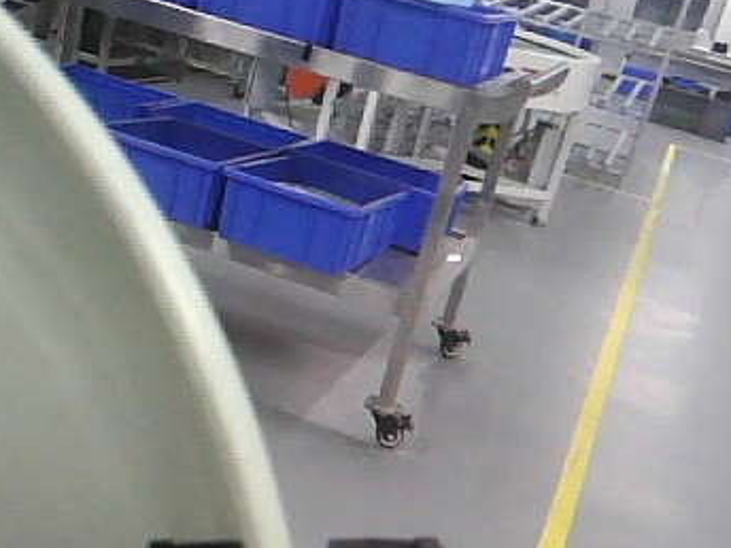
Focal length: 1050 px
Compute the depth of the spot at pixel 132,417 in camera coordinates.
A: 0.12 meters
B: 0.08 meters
A
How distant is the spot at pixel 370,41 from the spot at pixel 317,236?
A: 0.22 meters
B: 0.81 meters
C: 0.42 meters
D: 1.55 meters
C
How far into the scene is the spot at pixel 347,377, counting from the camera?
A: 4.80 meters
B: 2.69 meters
B
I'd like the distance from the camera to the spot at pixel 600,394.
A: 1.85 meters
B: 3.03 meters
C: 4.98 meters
B
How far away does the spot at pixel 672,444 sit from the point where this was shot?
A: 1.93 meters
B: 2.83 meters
B
